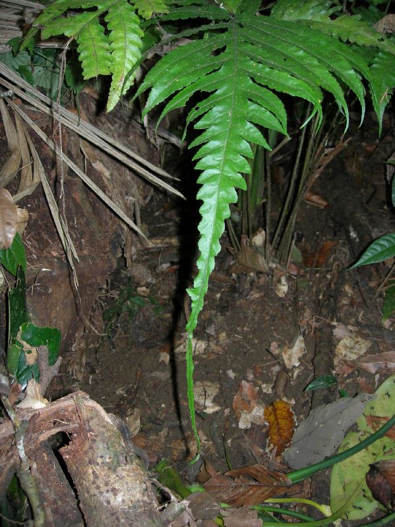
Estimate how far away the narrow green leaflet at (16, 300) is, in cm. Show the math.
Edges: (20, 266), (9, 345)
Physical size ≈ 8.0 cm
Apparent size = sqrt((20 - 9)^2 + (345 - 266)^2) = 80 px
Focal length ≈ 480 px
Distance = focal length * physical size / apparent size = 480 * 8.0 / 80 = 48.0 cm
